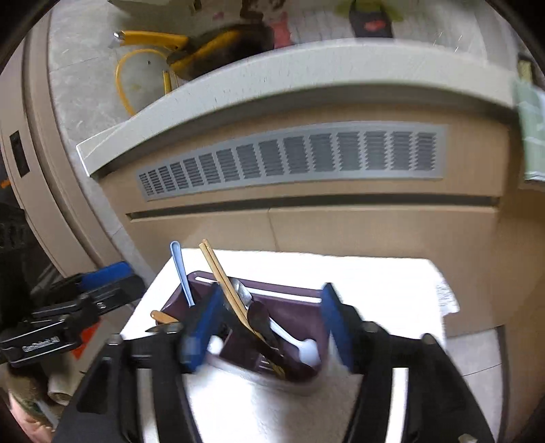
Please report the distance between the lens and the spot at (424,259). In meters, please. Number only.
0.302
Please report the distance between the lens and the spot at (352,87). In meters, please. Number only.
0.200
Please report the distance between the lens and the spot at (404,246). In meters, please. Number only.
0.312
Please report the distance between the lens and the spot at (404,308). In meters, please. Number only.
0.245
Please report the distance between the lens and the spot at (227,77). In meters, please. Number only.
0.210
